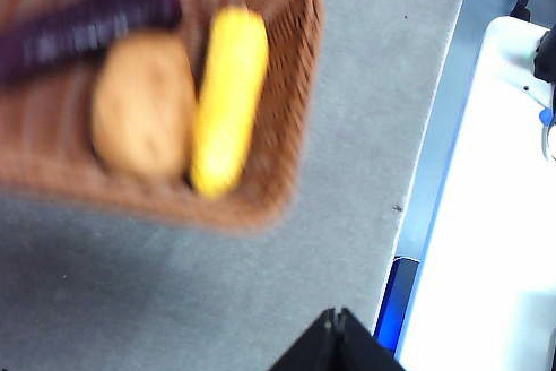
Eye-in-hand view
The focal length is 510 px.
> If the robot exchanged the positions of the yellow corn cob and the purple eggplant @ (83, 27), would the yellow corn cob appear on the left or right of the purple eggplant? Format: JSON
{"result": "left"}
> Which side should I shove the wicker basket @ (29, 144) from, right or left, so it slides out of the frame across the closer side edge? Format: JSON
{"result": "right"}
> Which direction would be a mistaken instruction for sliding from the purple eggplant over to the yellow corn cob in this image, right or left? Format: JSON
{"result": "left"}
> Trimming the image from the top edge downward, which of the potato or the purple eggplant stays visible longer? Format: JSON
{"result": "the potato"}
